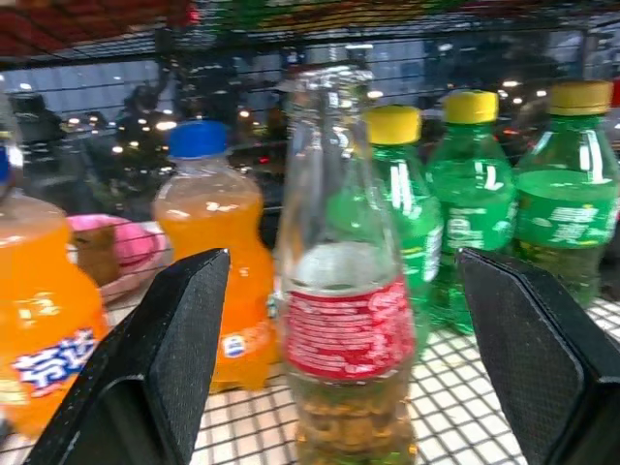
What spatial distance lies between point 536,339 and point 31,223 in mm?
220

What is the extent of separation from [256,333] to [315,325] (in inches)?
3.53

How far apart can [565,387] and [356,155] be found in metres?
0.10

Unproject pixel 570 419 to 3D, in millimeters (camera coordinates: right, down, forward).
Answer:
(41, 30, 60)

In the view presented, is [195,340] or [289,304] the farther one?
[289,304]

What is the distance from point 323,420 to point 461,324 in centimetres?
15.5

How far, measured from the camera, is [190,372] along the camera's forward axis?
7.1cm

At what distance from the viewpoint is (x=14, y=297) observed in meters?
0.19

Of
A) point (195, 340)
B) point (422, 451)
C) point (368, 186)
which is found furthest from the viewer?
point (422, 451)

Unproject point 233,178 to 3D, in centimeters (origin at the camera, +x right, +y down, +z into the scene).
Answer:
(-4.2, -2.9, 21.1)

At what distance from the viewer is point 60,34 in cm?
21.9

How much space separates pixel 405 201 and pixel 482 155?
0.07 m

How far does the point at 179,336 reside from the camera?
0.223ft

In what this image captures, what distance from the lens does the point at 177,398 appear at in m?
0.07

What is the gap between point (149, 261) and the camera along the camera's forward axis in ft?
1.32

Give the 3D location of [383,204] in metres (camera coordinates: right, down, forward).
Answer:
(0.027, -0.010, 0.143)

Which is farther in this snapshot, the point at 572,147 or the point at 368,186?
the point at 572,147

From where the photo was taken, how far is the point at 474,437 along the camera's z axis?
0.20 metres

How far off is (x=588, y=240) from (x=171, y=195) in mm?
249

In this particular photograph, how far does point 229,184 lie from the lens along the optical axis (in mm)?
207

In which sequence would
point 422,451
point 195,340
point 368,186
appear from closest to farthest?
1. point 195,340
2. point 368,186
3. point 422,451

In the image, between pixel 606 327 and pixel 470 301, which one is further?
pixel 606 327

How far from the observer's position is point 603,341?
61 millimetres
